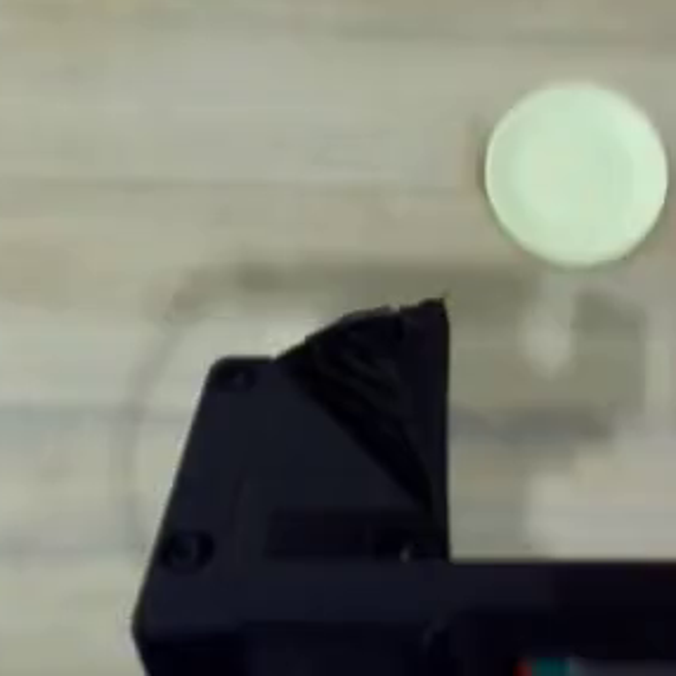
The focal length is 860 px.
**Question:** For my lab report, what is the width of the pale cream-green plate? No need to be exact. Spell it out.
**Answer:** one hundred fifteen millimetres

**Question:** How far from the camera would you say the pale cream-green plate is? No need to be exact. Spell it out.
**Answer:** five hundred forty-two millimetres

